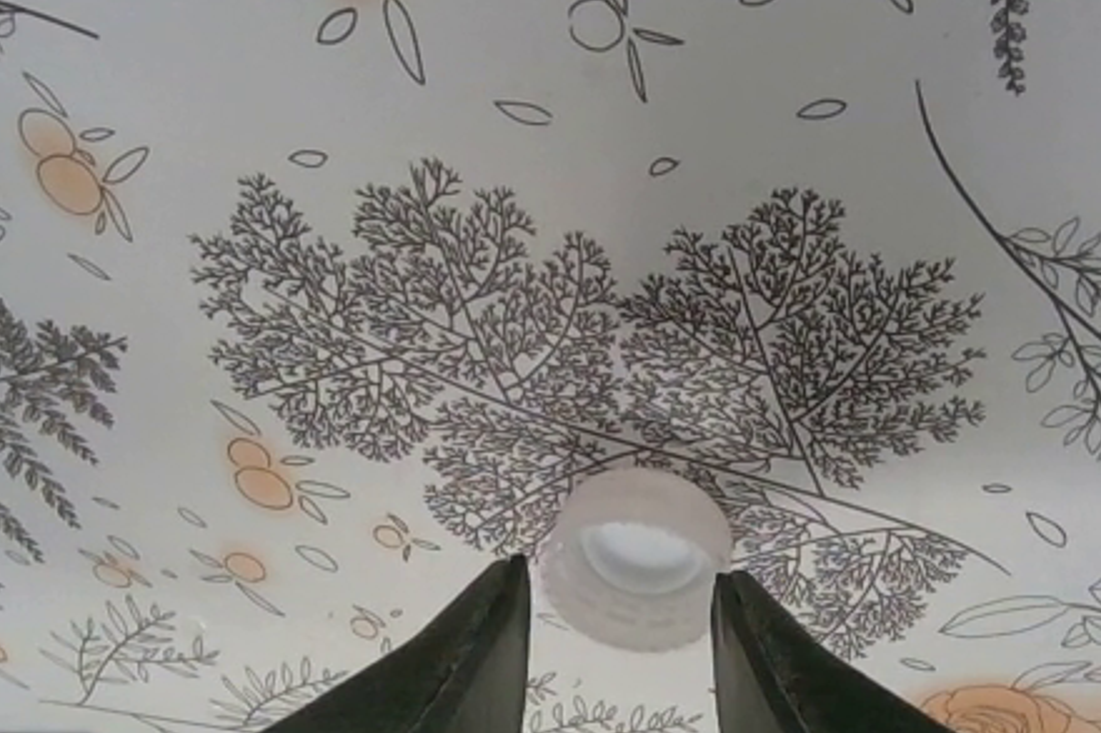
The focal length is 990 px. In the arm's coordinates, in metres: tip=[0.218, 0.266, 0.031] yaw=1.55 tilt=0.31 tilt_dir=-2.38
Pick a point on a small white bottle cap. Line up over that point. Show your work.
Small white bottle cap: pixel (639, 544)
Where the gripper would land: (639, 524)
Offset right in the picture ≈ 0.000 m
Offset up in the picture ≈ -0.006 m
Picture right, in the arm's axes = (cos(yaw), sin(yaw)) = (cos(1.55), sin(1.55)) = (0.021, 1.000)
Picture up, in the arm's axes = (-sin(yaw), cos(yaw)) = (-1.000, 0.021)
Move = offset right × picture right + offset up × picture up = 0.000 × (0.021, 1.000) + (-0.006) × (-1.000, 0.021) = (0.006, 0.000) m
Target = tip + move = (0.218, 0.266) + (0.006, 0.000) = (0.224, 0.266) m
Distance to move = √(0.006² + 0.000²) = 0.006 m
Lined up already (within 0.02 m)? 0.006 < 0.02, so yes
